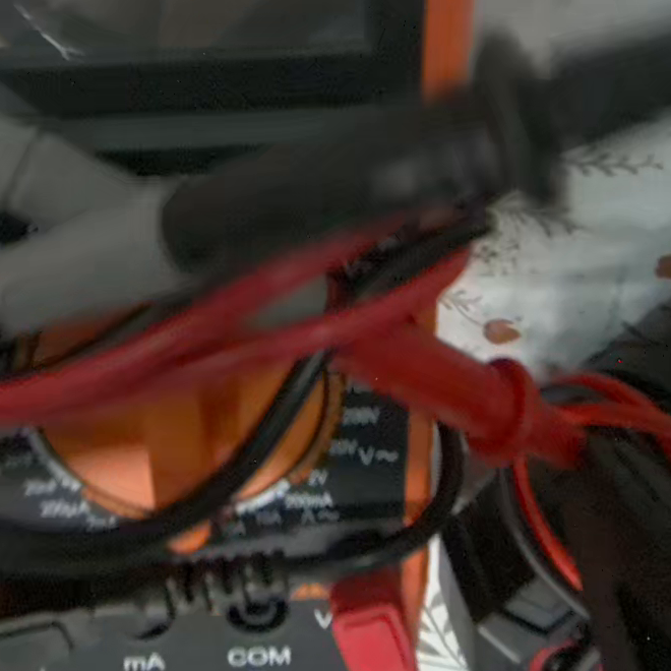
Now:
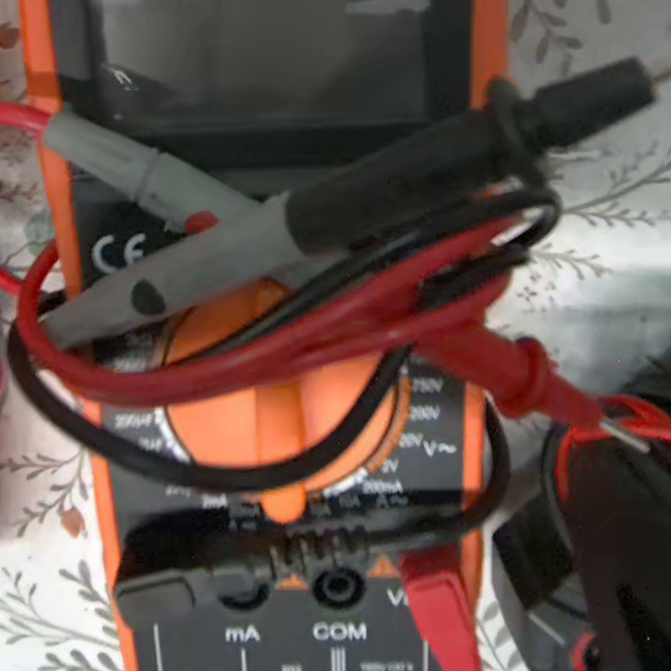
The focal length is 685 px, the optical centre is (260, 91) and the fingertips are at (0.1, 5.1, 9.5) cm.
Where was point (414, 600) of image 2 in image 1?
[343, 637]
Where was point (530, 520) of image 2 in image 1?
[481, 517]
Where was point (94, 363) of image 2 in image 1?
out of view
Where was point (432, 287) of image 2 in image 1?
[370, 267]
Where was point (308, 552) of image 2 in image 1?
[214, 586]
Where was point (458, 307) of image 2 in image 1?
[404, 296]
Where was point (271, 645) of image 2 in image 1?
out of view
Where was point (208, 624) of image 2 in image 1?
[103, 656]
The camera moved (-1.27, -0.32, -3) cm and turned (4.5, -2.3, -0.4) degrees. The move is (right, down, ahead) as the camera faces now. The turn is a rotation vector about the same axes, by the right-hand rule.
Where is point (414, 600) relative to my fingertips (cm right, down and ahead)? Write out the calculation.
Match in image 1: (343, 637)
Lens distortion: small
With the camera's turn undone = (343, 637) rotated by (-4.5, 2.3, 0.4) degrees = (374, 735)
Shift in y = 735 − 600 = 135 px
Pixels from centre = 735 − 91 = 644 px
Depth = (focal length × move down − pixels from centre × move ahead) ÷ shift = (685 × (-0.32) − 644 × (-3)) ÷ 135 = (-219.2 − (-1932)) ÷ 135 = 1712.8 ÷ 135 = 12.7 cm
Right of the camera ≈ 2.9 cm
Down from the camera ≈ 8.8 cm
Offset = (right, down, depth) − fingertips = (2.9, 8.8, 12.7) − (0.1, 5.1, 9.5) = (2.8, 3.7, 3.2) cm
Between the fingers? no
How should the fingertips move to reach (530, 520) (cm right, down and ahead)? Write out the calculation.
Match in image 1: (481, 517)
Lens distortion: small
With the camera's turn undone = (481, 517) rotated by (-4.5, 2.3, 0.4) degrees = (522, 604)
Shift in y = 604 − 520 = 84 px
Pixels from centre = 604 − 91 = 513 px
Depth = (focal length × move down − pixels from centre × move ahead) ÷ shift = (685 × (-0.32) − 513 × (-3)) ÷ 84 = (-219.2 − (-1539)) ÷ 84 = 1319.8 ÷ 84 = 15.7 cm
Right of the camera ≈ 6.2 cm
Down from the camera ≈ 9.2 cm
Offset = (right, down, depth) − fingertips = (6.2, 9.2, 15.7) − (0.1, 5.1, 9.5) = (6.1, 4.1, 6.2) cm
Between the fingers? no
